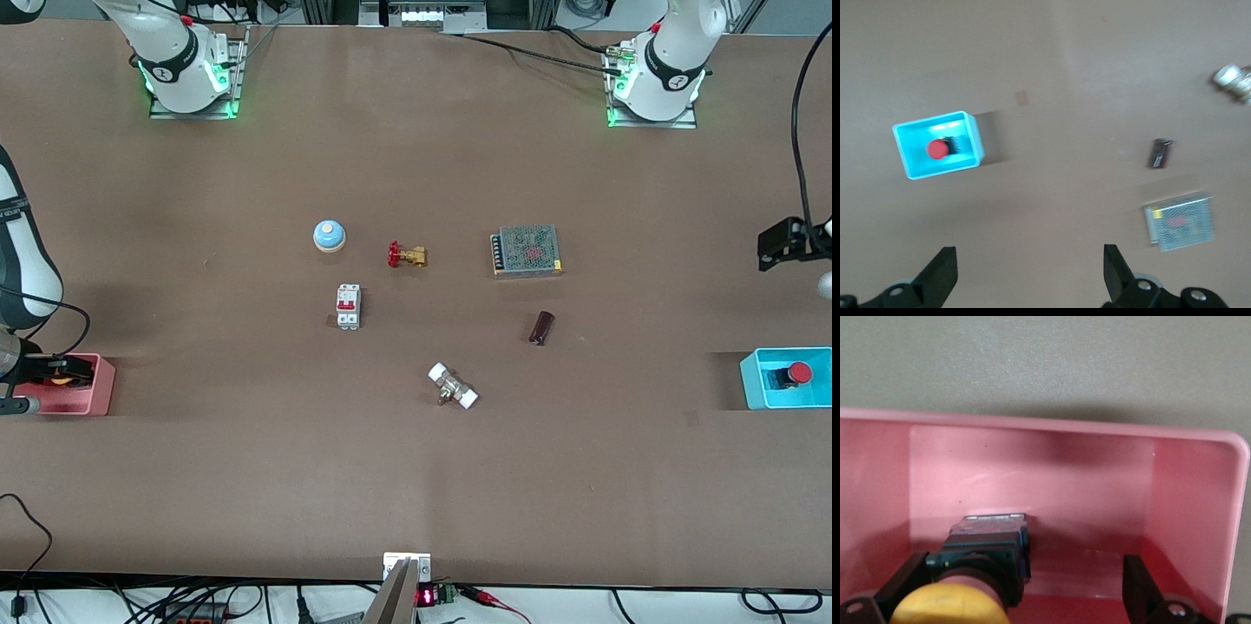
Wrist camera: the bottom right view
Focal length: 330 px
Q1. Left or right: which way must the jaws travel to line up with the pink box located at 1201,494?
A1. Right.

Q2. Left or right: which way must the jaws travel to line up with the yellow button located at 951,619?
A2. Left.

